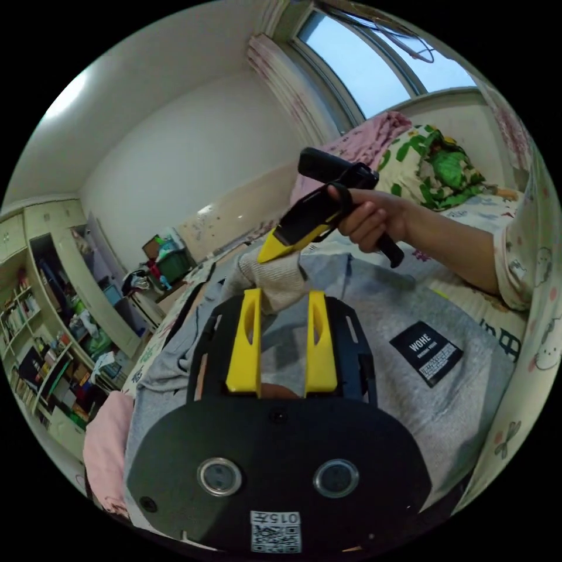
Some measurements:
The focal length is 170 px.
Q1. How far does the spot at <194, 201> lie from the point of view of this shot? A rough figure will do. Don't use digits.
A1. Two hundred two centimetres

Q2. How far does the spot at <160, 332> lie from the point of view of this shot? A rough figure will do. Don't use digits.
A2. Eighty-one centimetres

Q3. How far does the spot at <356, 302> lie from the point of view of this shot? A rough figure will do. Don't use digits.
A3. Twenty-nine centimetres

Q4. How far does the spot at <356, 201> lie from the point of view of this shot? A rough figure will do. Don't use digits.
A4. Sixteen centimetres

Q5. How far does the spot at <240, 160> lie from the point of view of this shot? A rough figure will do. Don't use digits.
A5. One hundred ninety-three centimetres

